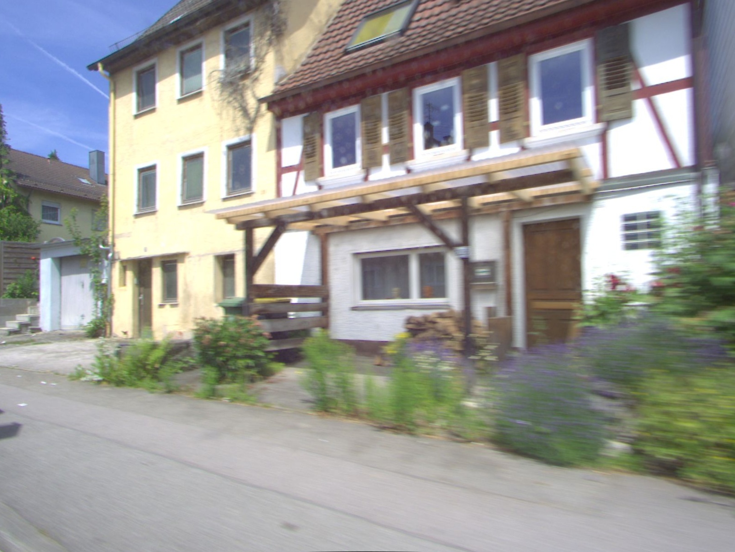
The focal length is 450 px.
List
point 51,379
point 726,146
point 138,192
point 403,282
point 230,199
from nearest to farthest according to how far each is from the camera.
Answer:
point 726,146
point 51,379
point 403,282
point 230,199
point 138,192

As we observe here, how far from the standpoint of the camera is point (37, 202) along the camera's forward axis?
27.0m

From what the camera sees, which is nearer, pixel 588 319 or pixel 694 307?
pixel 694 307

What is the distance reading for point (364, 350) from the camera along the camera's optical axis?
7.92 metres

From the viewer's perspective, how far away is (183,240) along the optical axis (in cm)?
1061

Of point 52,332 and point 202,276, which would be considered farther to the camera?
point 52,332

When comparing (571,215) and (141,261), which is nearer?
(571,215)

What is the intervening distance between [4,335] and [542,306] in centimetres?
1416

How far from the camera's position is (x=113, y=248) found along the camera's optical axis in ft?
38.8

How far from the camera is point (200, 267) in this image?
10.1m

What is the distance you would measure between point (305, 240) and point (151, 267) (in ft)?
16.5

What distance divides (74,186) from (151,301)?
23520 mm

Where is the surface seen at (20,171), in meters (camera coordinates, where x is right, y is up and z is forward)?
(-20.95, 6.02, 27.09)

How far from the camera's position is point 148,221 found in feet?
37.2

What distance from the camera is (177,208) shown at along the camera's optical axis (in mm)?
10748

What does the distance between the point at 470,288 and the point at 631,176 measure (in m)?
2.95

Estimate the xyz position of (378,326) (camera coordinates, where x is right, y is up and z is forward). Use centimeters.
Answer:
(19, -85, 785)

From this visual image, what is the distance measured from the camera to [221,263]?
32.8 ft

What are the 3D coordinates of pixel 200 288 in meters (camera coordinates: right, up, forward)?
(-3.76, -0.28, 10.07)

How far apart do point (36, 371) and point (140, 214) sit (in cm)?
522

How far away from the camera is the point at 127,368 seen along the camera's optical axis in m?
6.08

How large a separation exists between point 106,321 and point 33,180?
21.2 m

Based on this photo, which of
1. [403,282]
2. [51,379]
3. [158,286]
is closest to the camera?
[51,379]
